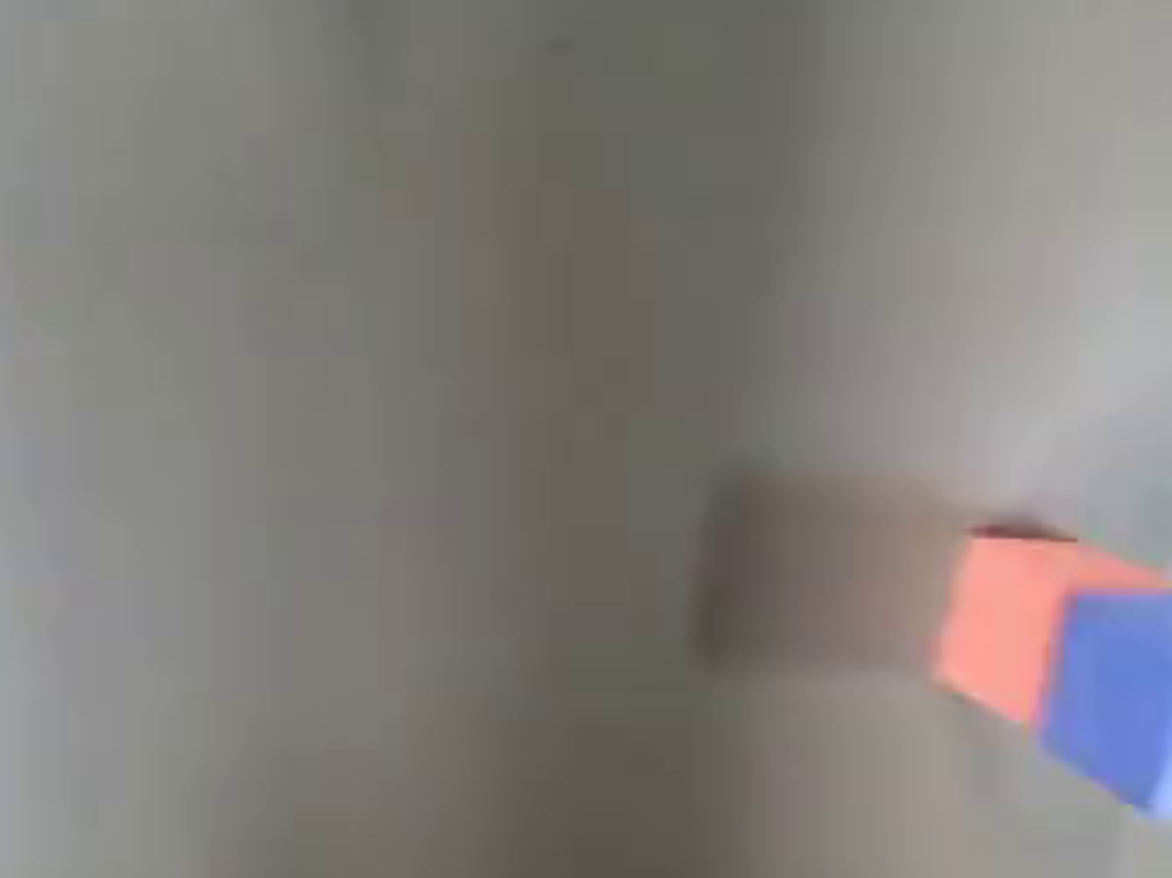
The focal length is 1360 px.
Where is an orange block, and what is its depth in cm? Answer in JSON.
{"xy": [1012, 578], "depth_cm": 51.1}
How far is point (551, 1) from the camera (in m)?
0.41
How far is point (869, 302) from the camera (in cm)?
48.2
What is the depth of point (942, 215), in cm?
48.1
